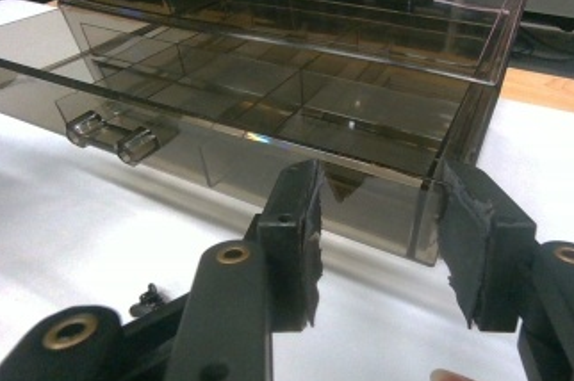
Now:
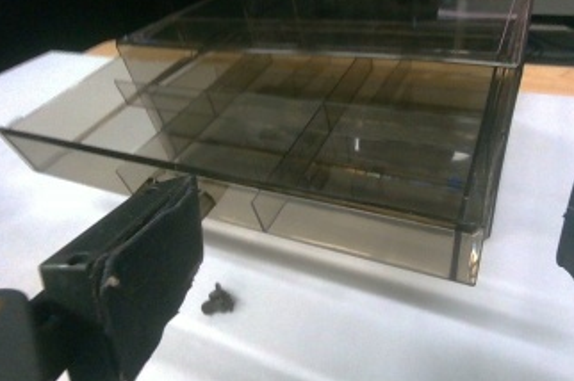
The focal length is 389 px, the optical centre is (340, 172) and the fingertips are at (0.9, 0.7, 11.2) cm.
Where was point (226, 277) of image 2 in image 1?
[165, 274]
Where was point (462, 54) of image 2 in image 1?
[445, 63]
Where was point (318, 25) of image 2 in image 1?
[310, 1]
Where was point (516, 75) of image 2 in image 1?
[493, 91]
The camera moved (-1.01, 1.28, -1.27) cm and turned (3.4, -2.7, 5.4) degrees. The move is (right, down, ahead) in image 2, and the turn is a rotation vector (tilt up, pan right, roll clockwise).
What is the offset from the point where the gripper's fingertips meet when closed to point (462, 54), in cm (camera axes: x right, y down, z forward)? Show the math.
Same point in image 1: (445, 63)
Lens distortion: small
Corrected for the turn = (445, 63) rotated by (-3.4, 2.7, -5.4) degrees = (453, 76)
Parallax in y = 76 - 54 = 22 px
Pixels from centre = 76 - 172 = -96 px
Depth = (focal length * move down - pixels from centre * move ahead) / parallax = (389 * 1.28 - (-96) * (-1.27)) / 22 = (497.92 - 121.92) / 22 = 376 / 22 = 17.1 cm
Right of the camera = (x - centre x) * depth / focal length = (462 - 340) * 17.1 / 389 = 5.4 cm
Down from the camera = (y - centre y) * depth / focal length = (54 - 172) * 17.1 / 389 = -5.2 cm
From the fingertips = (right, down, depth) - fingertips = (5.4, -5.2, 17.1) - (0.9, 0.7, 11.2) = (4.5, -5.9, 5.9) cm
Between the fingers? no
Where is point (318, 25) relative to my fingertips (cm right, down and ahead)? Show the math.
Same point in image 1: (310, 1)
Lens distortion: small
Corrected for the turn = (310, 1) rotated by (-3.4, 2.7, -5.4) degrees = (314, 31)
Parallax in y = 31 - 25 = 6 px, too small to triangulate
Estimated depth ~ 30.9 cm
Right of the camera = (x - centre x) * depth / focal length = (318 - 340) * 30.9 / 389 = -1.7 cm
Down from the camera = (y - centre y) * depth / focal length = (25 - 172) * 30.9 / 389 = -11.7 cm
From the fingertips = (right, down, depth) - fingertips = (-1.7, -11.7, 30.9) - (0.9, 0.7, 11.2) = (-2.6, -12.4, 19.7) cm
Between the fingers? no
